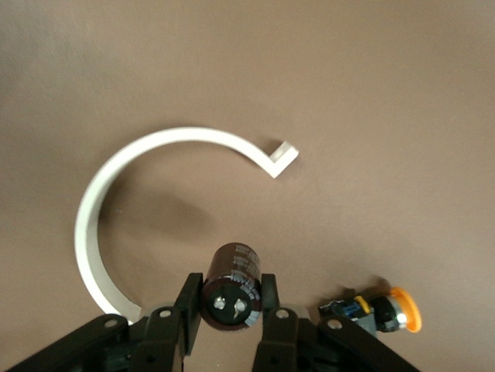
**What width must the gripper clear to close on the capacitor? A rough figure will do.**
approx. 3 centimetres

